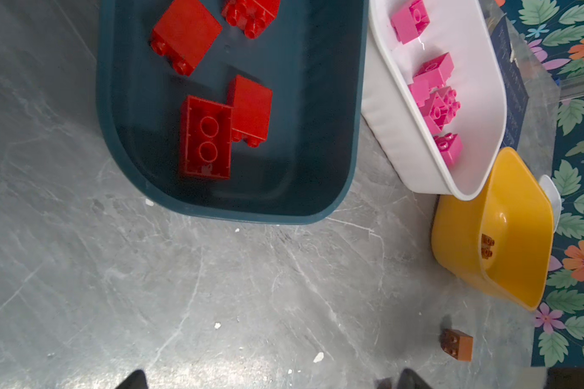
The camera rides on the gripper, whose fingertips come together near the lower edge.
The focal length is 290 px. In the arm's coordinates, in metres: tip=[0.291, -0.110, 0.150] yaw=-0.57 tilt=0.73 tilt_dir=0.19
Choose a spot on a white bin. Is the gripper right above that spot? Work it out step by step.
White bin: at (455, 34)
Spot straight below the gripper: (179, 298)
Gap right in the image ≈ 0.297 m
Gap up in the image ≈ 0.256 m
Image right, in the arm's axes = (cos(yaw), sin(yaw)) = (cos(-0.57), sin(-0.57)) = (0.842, -0.540)
Image up, in the arm's axes = (-sin(yaw), cos(yaw)) = (0.540, 0.842)
Move = gap right × image right + gap up × image up = 0.297 × (0.842, -0.540) + 0.256 × (0.540, 0.842) = (0.388, 0.055) m
Target = tip + move = (0.291, -0.110) + (0.388, 0.055) = (0.679, -0.055) m
Distance to move = √(0.388² + 0.055²) = 0.392 m
Lined up (within 0.02 m)? 0.392 ≥ 0.02, so no
